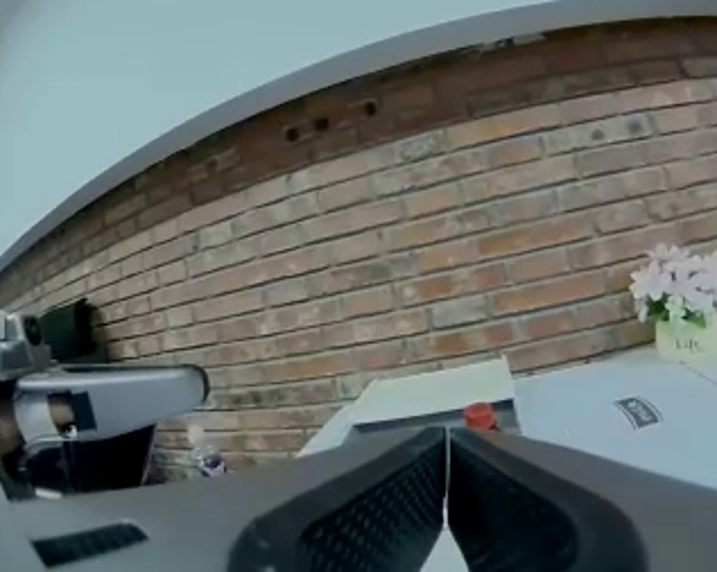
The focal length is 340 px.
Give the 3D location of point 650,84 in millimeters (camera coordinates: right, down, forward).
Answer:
(580, -422, 470)

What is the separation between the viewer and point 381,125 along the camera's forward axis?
691 mm

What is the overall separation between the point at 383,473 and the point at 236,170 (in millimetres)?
888

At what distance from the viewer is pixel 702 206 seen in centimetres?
45.7

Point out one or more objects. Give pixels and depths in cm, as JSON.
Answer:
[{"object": "red cap", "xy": [482, 419], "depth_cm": 32.7}]

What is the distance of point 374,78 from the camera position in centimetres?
68.7

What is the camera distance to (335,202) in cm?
74.4

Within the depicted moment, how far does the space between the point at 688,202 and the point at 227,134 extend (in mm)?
1086

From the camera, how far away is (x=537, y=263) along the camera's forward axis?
1.967 ft

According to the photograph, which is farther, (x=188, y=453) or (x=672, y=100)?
(x=188, y=453)

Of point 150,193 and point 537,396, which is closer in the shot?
point 537,396

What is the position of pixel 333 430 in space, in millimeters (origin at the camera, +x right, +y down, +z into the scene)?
(-55, 279, 650)

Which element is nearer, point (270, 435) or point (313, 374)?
point (313, 374)

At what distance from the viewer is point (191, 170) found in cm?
89.5

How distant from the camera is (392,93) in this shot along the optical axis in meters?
0.68

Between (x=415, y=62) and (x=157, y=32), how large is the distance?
0.69 m

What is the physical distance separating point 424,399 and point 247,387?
553mm

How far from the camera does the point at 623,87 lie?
494 millimetres
